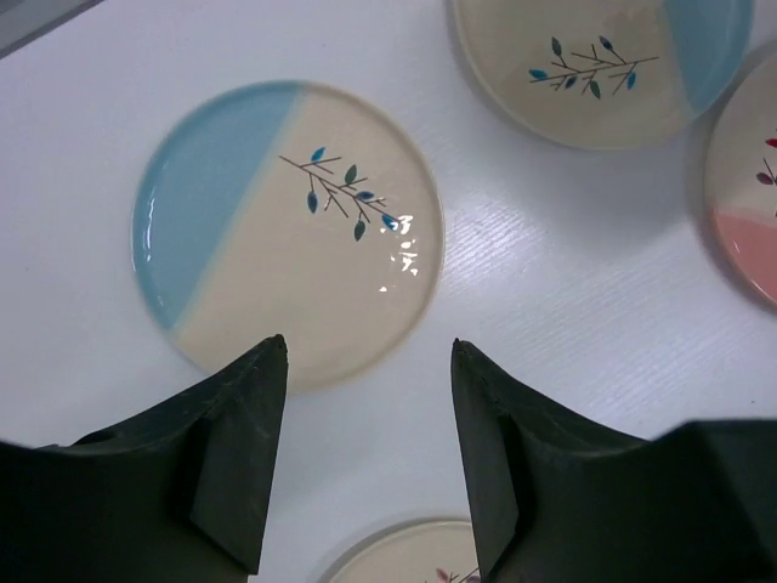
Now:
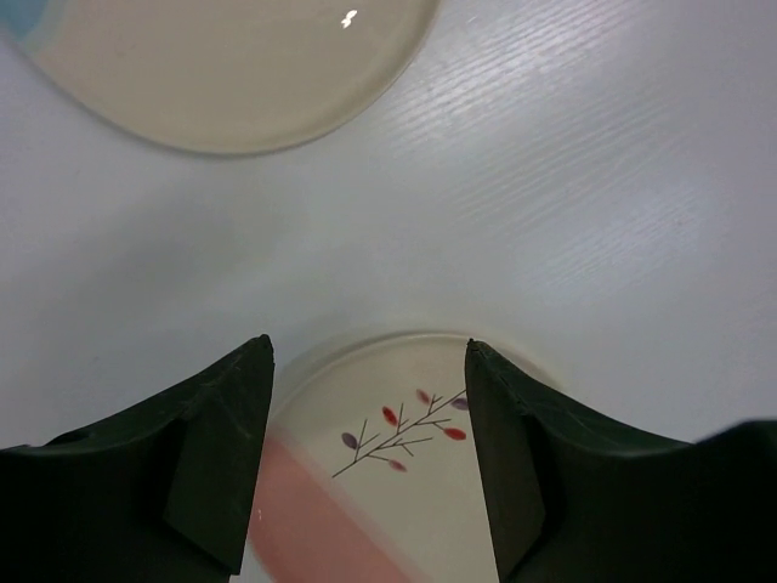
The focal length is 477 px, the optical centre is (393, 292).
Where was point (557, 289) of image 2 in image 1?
hidden
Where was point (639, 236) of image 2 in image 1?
hidden
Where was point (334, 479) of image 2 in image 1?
out of view
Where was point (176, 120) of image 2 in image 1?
hidden
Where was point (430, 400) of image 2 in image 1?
[448, 578]
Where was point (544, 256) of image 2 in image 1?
hidden
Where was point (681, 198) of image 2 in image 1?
[636, 403]
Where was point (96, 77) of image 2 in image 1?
[211, 348]
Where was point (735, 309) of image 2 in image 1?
hidden
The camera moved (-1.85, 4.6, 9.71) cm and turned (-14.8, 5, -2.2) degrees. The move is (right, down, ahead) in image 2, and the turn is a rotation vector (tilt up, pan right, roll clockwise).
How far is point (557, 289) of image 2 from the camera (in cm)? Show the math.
Same point in image 1: hidden, so can't triangulate
Depth by eye ≈ 26.4 cm
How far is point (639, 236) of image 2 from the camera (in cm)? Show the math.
Same point in image 1: hidden, so can't triangulate
Depth by eye ≈ 26.2 cm
